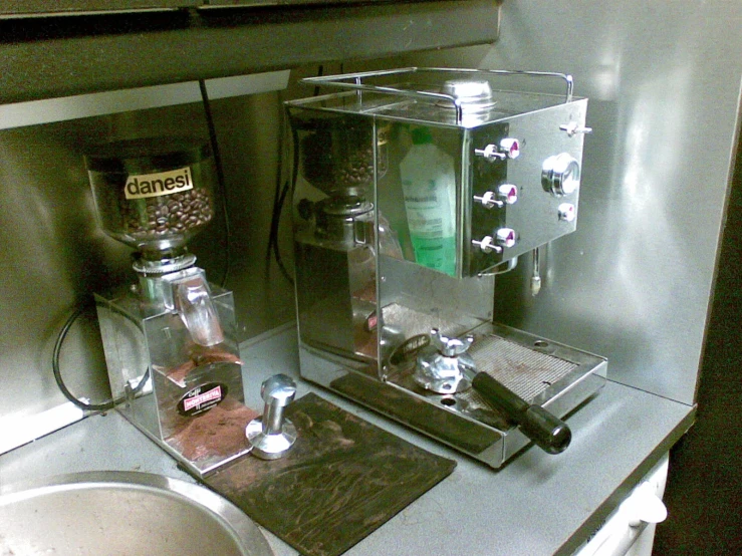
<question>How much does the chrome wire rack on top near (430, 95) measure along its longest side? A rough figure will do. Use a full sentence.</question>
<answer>Tip to tip, the chrome wire rack on top near (430, 95) measures about 27 cm.</answer>
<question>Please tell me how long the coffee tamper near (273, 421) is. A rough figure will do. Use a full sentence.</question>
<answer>The longest measurement of the coffee tamper near (273, 421) is around 9 cm.</answer>
